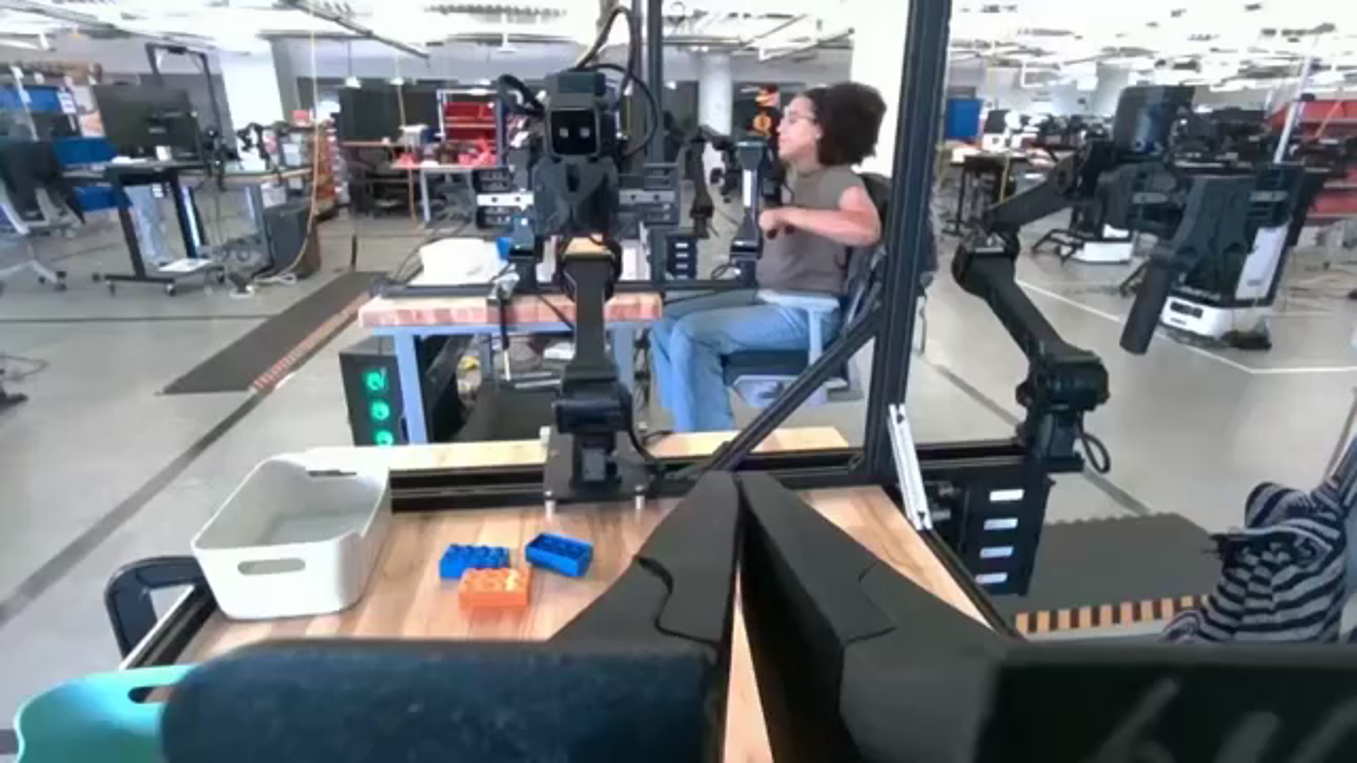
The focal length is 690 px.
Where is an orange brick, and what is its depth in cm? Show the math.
Position in the image: (492, 586)
Opposite edges: (459, 588), (529, 588)
Size in the image = 529 - 459 = 70 px
Real size ≈ 6.6 cm
Depth = focal length × real size / size in the image = 690 × 6.6 / 70 = 65.1 cm
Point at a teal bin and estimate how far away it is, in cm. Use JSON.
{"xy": [81, 723], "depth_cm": 45.7}
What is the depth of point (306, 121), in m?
4.763
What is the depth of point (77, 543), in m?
2.196
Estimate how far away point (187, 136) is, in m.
4.597
